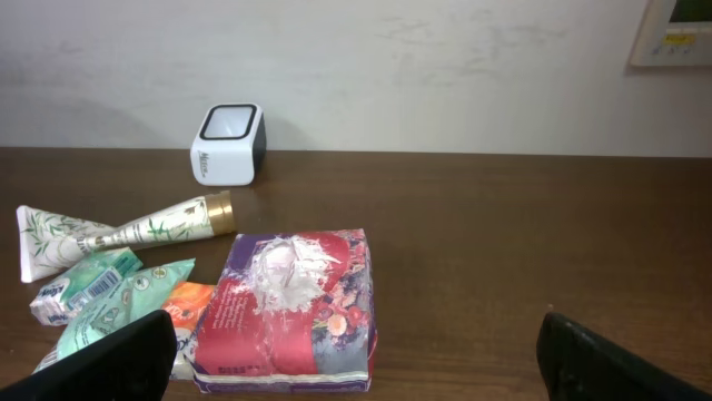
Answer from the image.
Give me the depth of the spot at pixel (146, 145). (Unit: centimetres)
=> approximately 67.9 centimetres
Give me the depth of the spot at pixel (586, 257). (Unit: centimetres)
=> approximately 37.1 centimetres
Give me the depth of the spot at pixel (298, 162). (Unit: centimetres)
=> approximately 60.2 centimetres
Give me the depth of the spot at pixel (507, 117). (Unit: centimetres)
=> approximately 58.7 centimetres
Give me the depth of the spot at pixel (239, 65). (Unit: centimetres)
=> approximately 58.6 centimetres
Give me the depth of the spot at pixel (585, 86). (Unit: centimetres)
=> approximately 55.1 centimetres
